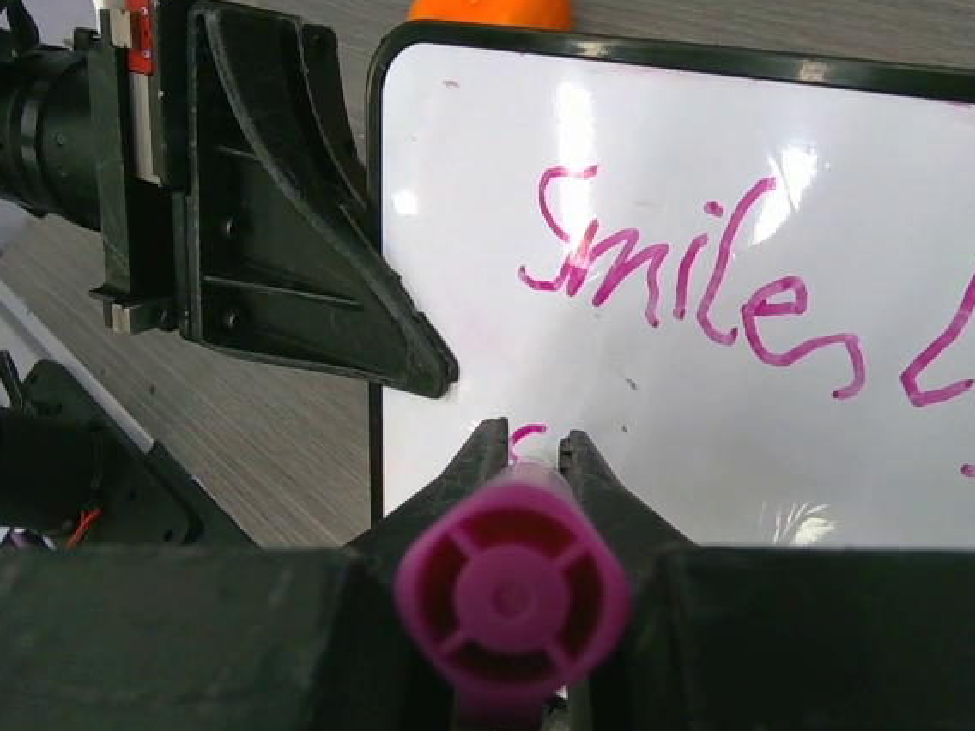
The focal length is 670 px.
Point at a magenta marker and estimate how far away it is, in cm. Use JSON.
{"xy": [510, 587], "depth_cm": 5.2}
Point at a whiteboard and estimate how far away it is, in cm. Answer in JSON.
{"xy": [804, 294], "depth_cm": 14.8}
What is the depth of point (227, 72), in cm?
18.1
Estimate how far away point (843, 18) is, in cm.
30.3
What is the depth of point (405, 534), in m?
0.09
